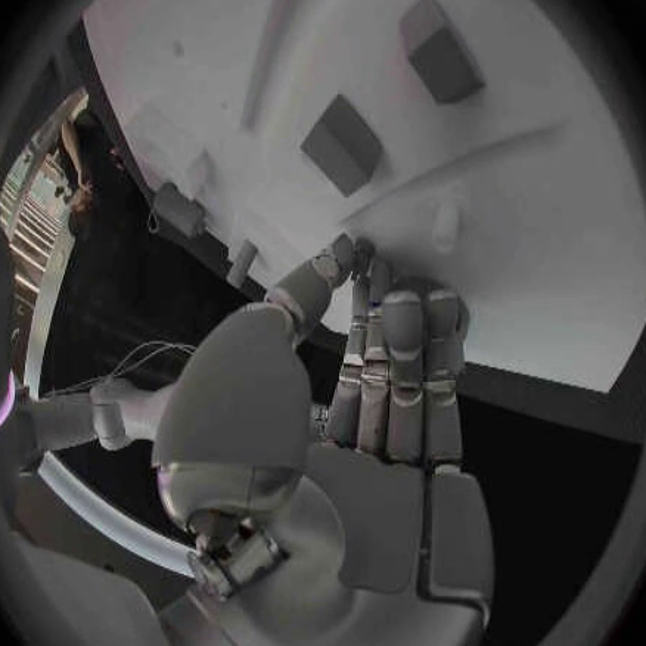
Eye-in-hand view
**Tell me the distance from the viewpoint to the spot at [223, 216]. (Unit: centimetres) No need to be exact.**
Roughly 19 cm.

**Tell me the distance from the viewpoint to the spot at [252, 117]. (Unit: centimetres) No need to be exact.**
Roughly 8 cm.

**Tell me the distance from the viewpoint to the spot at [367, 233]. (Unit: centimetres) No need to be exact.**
Roughly 11 cm.

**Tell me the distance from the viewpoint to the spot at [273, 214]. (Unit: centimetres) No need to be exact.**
Roughly 14 cm.

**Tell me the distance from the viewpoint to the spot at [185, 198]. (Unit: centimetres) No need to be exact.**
Roughly 17 cm.

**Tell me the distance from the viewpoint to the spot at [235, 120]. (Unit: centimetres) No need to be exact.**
Roughly 7 cm.

